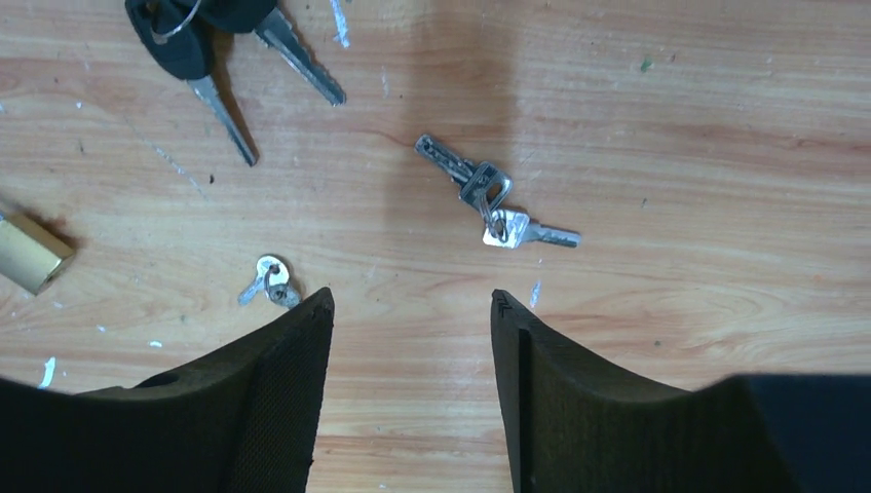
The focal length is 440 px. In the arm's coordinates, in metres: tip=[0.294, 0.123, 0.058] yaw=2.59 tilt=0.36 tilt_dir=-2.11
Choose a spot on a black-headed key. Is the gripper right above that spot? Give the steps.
Black-headed key: pixel (183, 55)
Going straight down, the gripper lands at: (418, 236)
Gap right in the picture ≈ -0.075 m
Gap up in the picture ≈ 0.075 m
Picture right, in the arm's axes = (cos(yaw), sin(yaw)) = (cos(2.59), sin(2.59)) = (-0.852, 0.524)
Picture up, in the arm's axes = (-sin(yaw), cos(yaw)) = (-0.524, -0.852)
Move = gap right · picture right + gap up · picture up = -0.075 · (-0.852, 0.524) + 0.075 · (-0.524, -0.852) = (0.025, -0.103) m
Goal = tip + move = (0.294, 0.123) + (0.025, -0.103) = (0.319, 0.020) m
Length of the move = √(0.025² + (-0.103)²) = 0.106 m
Lined up (within 0.02 m)? 0.106 ≥ 0.02, so no
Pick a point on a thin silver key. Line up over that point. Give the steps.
Thin silver key: pixel (518, 230)
Going straight down, the gripper lands at: (418, 236)
Gap right in the picture ≈ 0.042 m
Gap up in the picture ≈ 0.005 m
Picture right, in the arm's axes = (cos(yaw), sin(yaw)) = (cos(2.59), sin(2.59)) = (-0.852, 0.524)
Picture up, in the arm's axes = (-sin(yaw), cos(yaw)) = (-0.524, -0.852)
Move = gap right · picture right + gap up · picture up = 0.042 · (-0.852, 0.524) + 0.005 · (-0.524, -0.852) = (-0.038, 0.018) m
Goal = tip + move = (0.294, 0.123) + (-0.038, 0.018) = (0.256, 0.141) m
Length of the move = √((-0.038)² + 0.018²) = 0.042 m
Lined up already (within 0.02 m)? 0.042 ≥ 0.02, so no
